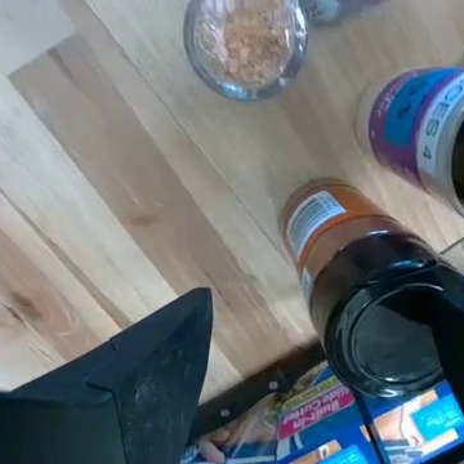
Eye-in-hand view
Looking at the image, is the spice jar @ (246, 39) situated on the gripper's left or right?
left
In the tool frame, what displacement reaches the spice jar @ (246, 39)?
0.022 m left, 0.066 m up, 0.040 m forward
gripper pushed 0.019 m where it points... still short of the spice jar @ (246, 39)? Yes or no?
Yes
